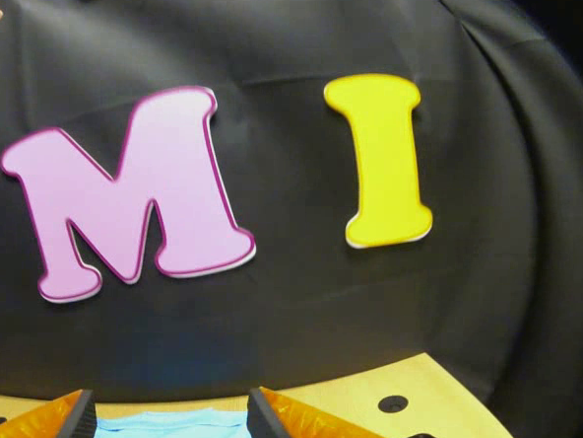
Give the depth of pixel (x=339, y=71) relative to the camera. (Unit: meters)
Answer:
Its depth is about 0.450 m.
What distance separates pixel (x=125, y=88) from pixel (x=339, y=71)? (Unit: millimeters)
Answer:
Roughly 325 mm in a straight line.
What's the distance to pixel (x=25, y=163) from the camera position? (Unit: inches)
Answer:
13.4 in from the camera.
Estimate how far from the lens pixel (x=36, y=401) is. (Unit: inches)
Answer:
Estimated at 16.8 in.
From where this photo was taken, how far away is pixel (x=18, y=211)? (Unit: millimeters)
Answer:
It's 346 mm away.
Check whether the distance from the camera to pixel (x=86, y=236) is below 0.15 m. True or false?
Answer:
false
